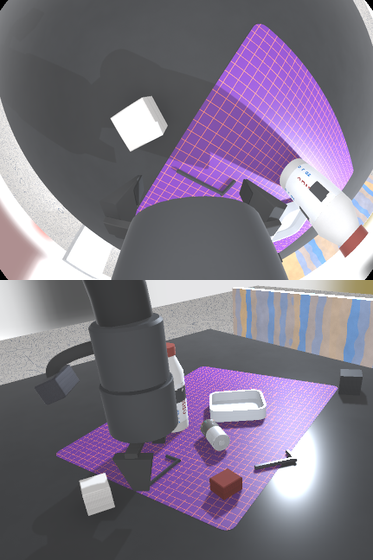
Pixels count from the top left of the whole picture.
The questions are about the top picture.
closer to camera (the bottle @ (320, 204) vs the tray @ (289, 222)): The bottle
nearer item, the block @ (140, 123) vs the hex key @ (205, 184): The block
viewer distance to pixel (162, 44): 4.1 in
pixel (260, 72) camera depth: 4.4 in
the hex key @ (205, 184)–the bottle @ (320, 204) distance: 4.9 in
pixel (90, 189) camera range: 6.2 in
